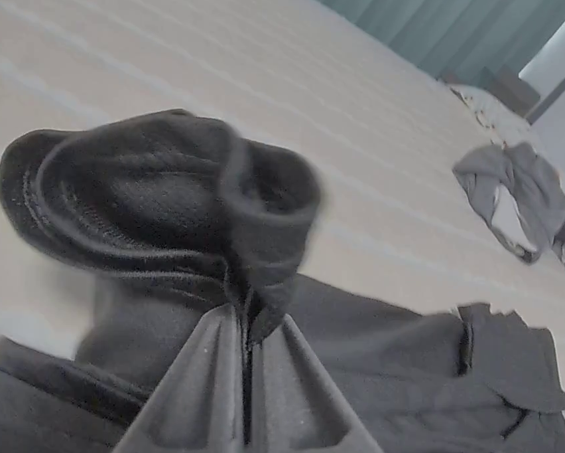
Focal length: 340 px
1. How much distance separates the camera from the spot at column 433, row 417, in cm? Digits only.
22.5
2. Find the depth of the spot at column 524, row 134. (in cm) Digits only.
107.3
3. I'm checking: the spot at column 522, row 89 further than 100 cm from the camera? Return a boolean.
true
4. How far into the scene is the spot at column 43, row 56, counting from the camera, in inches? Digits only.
8.3
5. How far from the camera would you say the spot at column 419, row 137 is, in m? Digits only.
0.627
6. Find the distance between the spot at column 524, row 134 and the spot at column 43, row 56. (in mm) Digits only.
1375
